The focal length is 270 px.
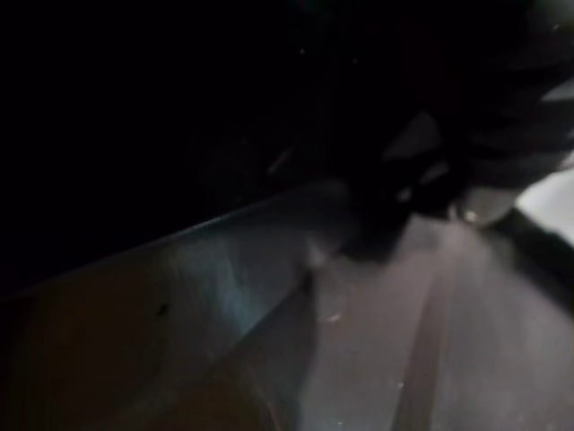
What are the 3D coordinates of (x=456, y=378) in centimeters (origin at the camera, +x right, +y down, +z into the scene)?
(3.8, 3.6, 6.4)

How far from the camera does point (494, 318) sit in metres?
0.087

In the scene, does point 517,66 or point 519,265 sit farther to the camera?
point 519,265

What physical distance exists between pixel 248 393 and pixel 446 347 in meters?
0.050

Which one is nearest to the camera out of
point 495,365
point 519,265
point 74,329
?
point 74,329

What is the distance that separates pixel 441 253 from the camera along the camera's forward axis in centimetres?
9.0

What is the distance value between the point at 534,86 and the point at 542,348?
11.2 centimetres

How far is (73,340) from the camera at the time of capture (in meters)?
0.047

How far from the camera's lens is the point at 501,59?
0.188 feet

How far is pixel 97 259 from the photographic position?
5.6cm

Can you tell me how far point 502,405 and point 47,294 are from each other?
99 mm

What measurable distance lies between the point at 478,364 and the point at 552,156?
5.4 centimetres

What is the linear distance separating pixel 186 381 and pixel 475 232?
0.107 metres

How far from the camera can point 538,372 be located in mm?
73

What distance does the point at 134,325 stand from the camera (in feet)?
0.167

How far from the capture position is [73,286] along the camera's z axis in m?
0.052

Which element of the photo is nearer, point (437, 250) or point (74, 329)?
point (74, 329)

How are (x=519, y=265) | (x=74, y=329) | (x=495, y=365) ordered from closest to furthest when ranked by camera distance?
(x=74, y=329), (x=495, y=365), (x=519, y=265)

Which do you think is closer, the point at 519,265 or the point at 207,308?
the point at 207,308

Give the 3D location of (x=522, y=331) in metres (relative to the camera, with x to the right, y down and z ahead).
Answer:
(0.078, 0.037, 0.094)

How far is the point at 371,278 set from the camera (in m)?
0.075

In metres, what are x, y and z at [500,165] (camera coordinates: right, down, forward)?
(0.056, -0.016, 0.074)
